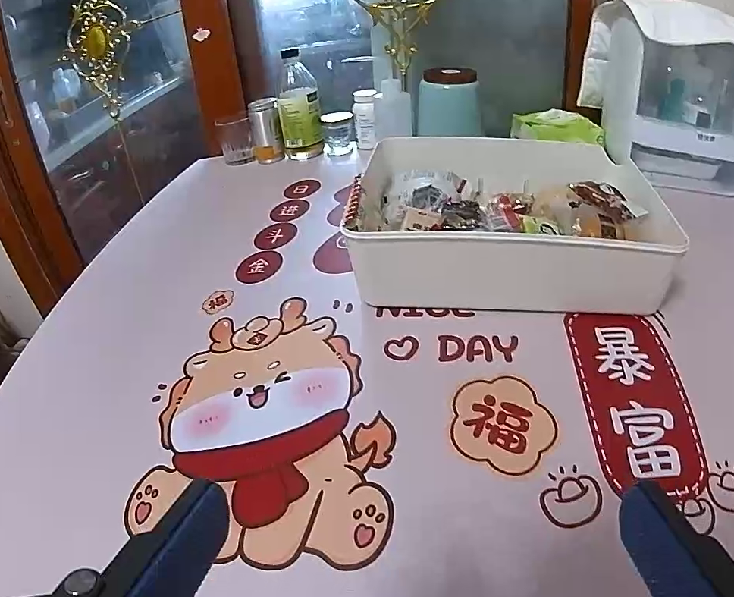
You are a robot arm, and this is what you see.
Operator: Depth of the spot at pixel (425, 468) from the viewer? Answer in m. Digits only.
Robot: 0.307
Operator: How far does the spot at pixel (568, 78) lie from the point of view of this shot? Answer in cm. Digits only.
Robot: 72.3
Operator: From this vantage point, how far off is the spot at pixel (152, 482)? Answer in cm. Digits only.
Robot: 32.0
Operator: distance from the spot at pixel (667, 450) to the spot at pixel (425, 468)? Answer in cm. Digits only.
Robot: 18.6
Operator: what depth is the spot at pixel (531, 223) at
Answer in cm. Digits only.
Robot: 44.2
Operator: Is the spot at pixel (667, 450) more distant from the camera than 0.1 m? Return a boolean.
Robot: true
